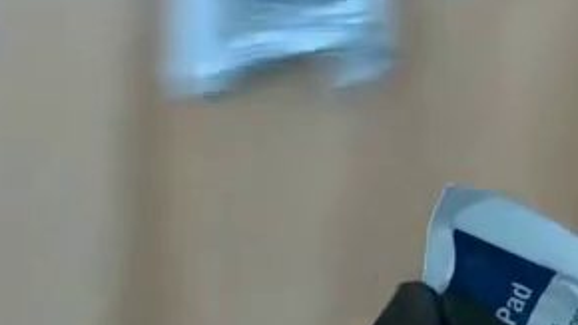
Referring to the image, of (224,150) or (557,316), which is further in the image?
(224,150)

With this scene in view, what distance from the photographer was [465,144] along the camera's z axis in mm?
149

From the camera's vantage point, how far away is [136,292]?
0.478 feet

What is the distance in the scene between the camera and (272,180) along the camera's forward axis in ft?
0.48

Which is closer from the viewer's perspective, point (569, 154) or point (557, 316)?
point (557, 316)

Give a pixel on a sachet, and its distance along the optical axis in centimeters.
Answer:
(569, 318), 10.1 centimeters

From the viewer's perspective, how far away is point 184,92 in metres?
0.14

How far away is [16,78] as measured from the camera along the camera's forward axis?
5.45 inches

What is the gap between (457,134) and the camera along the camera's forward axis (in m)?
0.15

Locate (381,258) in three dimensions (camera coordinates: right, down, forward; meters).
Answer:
(0.022, 0.023, 0.151)

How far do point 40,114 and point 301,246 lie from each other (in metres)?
0.06

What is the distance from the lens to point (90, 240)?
143mm

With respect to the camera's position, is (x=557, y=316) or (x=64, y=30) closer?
(x=557, y=316)

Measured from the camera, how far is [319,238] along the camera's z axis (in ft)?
0.49

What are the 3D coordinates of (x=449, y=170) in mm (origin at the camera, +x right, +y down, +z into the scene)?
(38, 2, 150)

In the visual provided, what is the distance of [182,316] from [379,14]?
0.261 ft

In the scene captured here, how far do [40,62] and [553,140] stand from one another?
11.5cm

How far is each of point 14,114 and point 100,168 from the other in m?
0.02
